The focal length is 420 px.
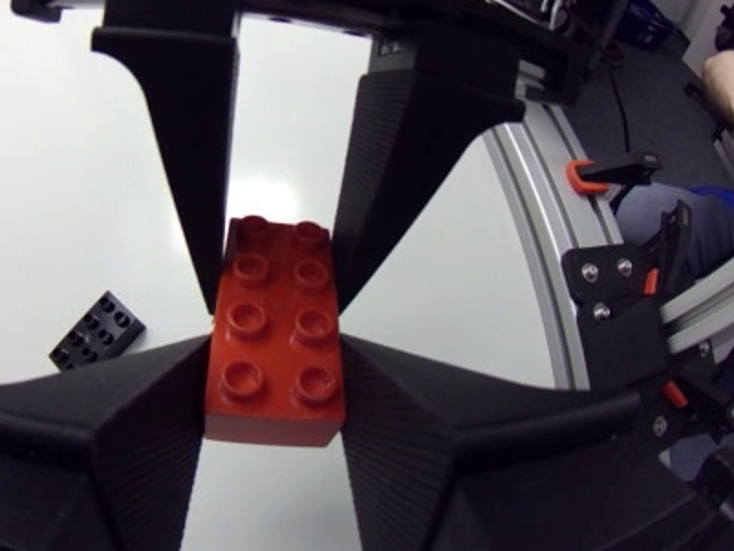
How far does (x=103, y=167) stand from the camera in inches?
11.32

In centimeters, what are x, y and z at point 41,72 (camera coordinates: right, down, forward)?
(-36.2, -23.1, 32.3)

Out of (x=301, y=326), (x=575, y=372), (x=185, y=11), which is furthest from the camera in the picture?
(x=575, y=372)

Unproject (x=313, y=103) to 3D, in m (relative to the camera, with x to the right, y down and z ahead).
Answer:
(-0.043, -0.152, 0.346)

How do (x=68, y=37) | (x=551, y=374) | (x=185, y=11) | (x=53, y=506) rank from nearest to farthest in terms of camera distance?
(x=53, y=506) < (x=185, y=11) < (x=551, y=374) < (x=68, y=37)

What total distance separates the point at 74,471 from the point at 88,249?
28.9cm

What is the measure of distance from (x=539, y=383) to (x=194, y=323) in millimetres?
243

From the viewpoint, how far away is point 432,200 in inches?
12.66

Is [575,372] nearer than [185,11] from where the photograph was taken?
No

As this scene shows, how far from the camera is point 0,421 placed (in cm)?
3.1

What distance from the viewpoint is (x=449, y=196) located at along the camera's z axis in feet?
1.070

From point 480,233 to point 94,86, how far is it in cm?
39.3

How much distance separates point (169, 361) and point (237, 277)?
3.7 centimetres

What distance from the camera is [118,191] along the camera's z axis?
282 mm

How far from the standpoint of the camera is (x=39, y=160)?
28.0 cm

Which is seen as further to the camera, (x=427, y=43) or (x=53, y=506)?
(x=427, y=43)

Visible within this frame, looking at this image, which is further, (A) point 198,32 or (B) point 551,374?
(B) point 551,374

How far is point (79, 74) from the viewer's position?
328 millimetres

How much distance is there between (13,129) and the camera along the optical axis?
0.946 feet

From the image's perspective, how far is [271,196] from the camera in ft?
0.985

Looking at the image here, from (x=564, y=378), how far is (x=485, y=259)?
10.8cm

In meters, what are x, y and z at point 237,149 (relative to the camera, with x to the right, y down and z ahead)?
(-0.103, -0.102, 0.314)

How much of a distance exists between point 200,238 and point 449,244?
23.7 centimetres
